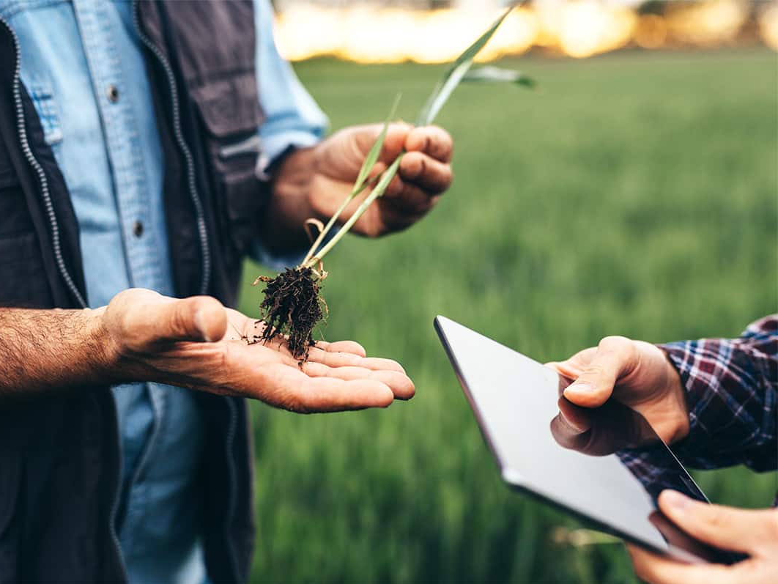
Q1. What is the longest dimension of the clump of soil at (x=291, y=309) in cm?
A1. 6 centimeters

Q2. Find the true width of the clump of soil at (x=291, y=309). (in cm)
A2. 4 centimeters

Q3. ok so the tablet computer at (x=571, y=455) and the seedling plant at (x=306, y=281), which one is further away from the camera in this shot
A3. the seedling plant

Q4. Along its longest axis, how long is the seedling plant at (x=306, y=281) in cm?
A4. 28 centimeters

